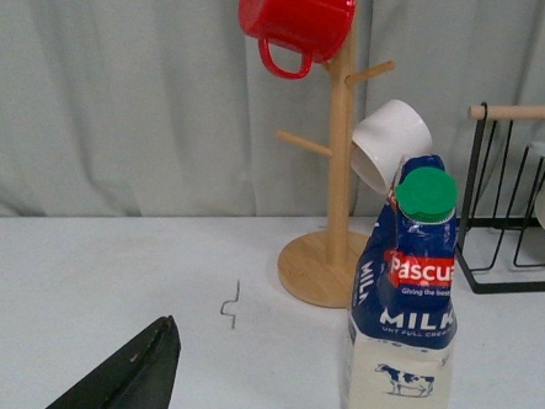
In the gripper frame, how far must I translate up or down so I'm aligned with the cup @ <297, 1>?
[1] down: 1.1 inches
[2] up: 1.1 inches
2
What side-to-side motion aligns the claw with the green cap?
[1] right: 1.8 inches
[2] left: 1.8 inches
1
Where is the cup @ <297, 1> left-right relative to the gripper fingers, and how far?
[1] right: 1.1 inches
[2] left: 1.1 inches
2
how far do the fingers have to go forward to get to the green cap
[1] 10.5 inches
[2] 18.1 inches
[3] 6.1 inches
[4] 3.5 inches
3
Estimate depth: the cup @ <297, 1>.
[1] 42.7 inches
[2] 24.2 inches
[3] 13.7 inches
3
